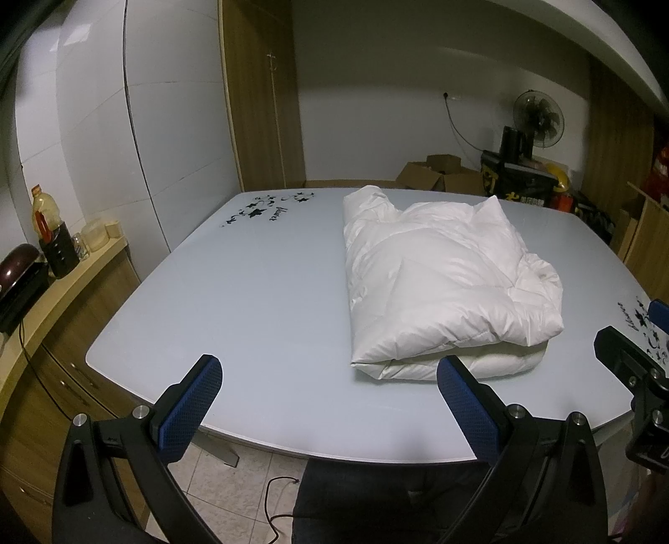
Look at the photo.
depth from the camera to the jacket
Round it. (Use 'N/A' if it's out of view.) 25 cm
